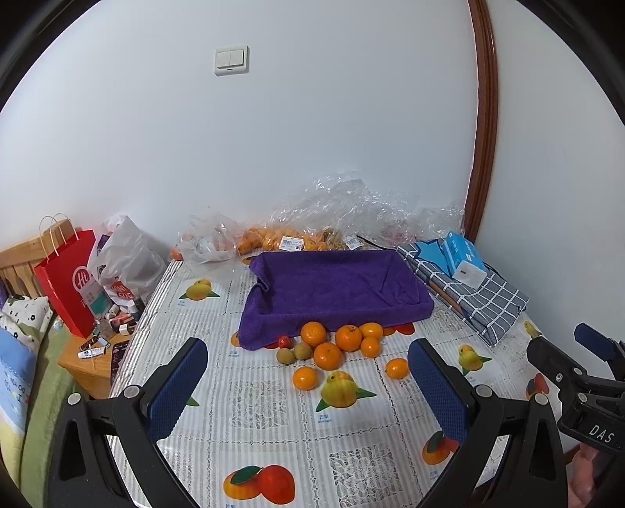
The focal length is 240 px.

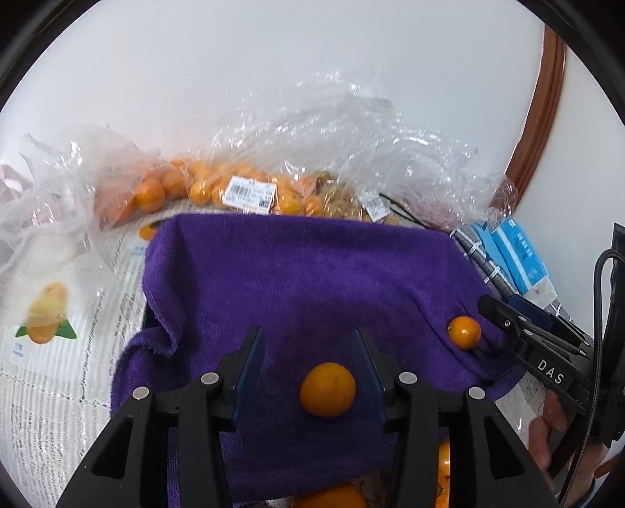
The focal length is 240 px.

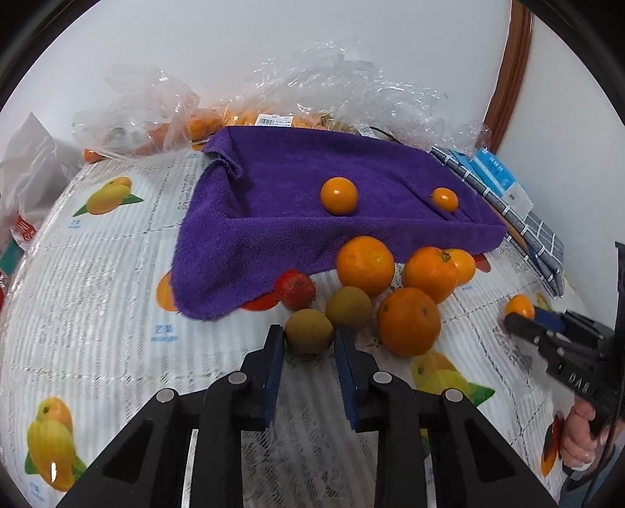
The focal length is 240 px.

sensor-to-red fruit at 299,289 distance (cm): 13.5
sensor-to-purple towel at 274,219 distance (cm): 13.8
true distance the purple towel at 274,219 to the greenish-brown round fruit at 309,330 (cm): 6.7
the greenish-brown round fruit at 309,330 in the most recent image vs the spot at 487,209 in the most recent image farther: spot at 487,209 in the most recent image
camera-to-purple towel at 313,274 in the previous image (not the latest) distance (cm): 22.2
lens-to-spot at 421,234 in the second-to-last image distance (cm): 26.9
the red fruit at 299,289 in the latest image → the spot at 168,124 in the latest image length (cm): 26.4
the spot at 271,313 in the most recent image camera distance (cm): 14.2
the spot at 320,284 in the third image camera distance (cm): 16.4
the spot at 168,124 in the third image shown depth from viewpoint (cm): 21.5
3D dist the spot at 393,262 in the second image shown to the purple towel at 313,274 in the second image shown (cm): 9.9
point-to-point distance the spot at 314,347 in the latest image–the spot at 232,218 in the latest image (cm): 8.9
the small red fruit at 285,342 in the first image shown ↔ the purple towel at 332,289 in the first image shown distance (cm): 17.3
